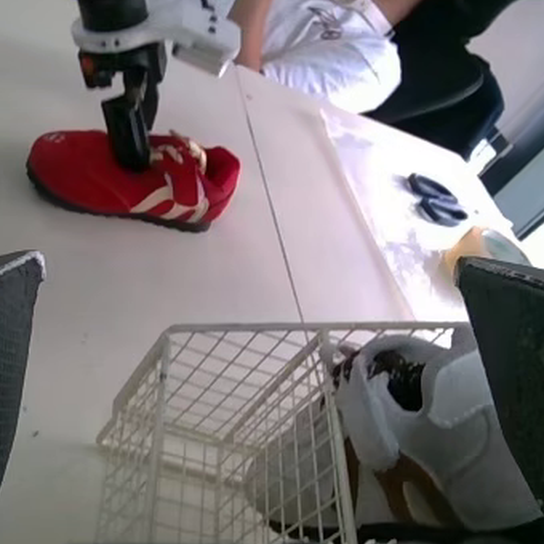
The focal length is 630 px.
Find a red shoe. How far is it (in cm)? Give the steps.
Location: (184, 191)
Edges: (30, 156), (232, 191)
Size in pixels = √((232 - 30)² + (191 - 156)²) = 205 px
Physical size ≈ 14.5 cm
Depth = focal length · physical size / size in pixels = 630 · 14.5 / 205 = 44.6 cm
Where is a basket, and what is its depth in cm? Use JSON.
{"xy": [220, 442], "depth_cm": 34.5}
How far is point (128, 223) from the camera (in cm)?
45.0
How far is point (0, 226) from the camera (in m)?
0.394
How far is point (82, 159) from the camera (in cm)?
42.2
